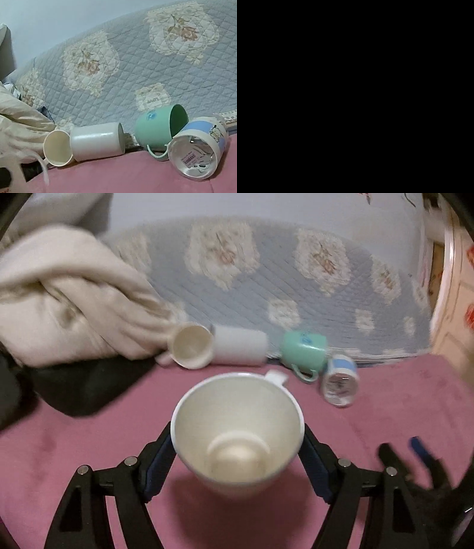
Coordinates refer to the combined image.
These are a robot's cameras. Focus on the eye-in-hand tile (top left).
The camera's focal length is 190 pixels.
Looking at this photo, what's the depth of point (x=152, y=22) in m? Round it.
0.51
From this vantage point, how far off is point (x=102, y=147) in m? Round it.
0.38
how far point (x=99, y=168) from point (x=152, y=22)
Measure in m. Round it.
0.41
Point (x=185, y=55) vs point (x=99, y=168): is the first one farther from the camera?
Yep
I'd like the distance from the camera to point (x=104, y=25). Measure in m. Round it.
0.57
